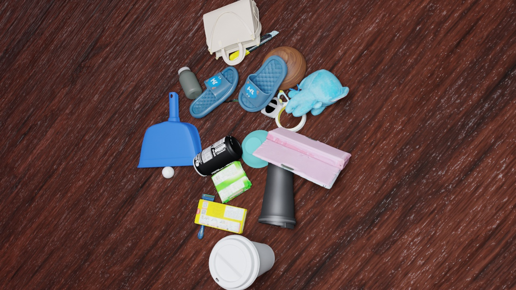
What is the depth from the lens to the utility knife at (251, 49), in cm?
123.5
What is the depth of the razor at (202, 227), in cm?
116.9
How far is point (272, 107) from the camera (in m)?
1.14
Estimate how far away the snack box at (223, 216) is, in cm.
113.3
